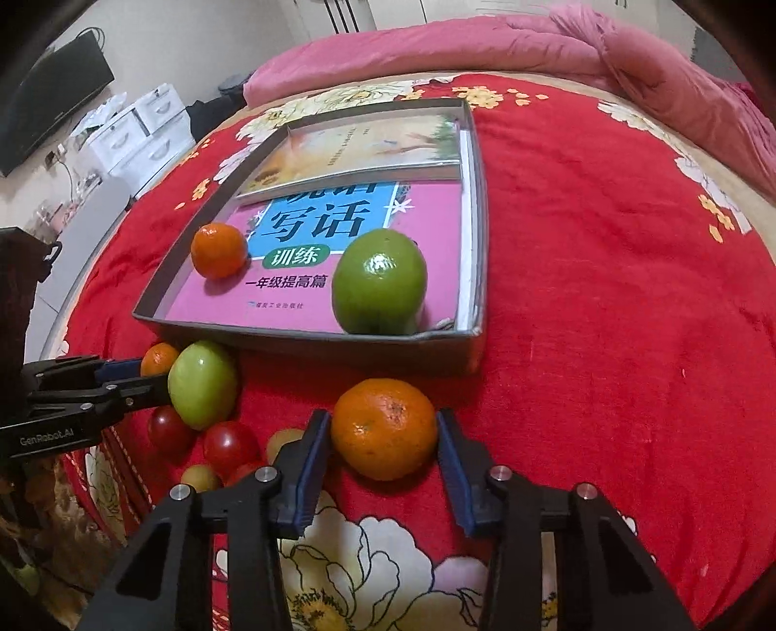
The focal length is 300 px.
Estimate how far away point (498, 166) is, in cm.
19.2
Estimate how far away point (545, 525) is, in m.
0.062
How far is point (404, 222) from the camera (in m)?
0.179
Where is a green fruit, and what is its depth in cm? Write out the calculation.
Location: (378, 283)
Edges: (332, 279), (426, 283)
Size in the image = sqrt((426 - 332)^2 + (283 - 279)^2) = 94 px
True size: about 3.7 cm
Depth = focal length * true size / size in the image = 300 * 3.7 / 94 = 11.8 cm
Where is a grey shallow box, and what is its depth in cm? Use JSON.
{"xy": [448, 351], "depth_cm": 10.7}
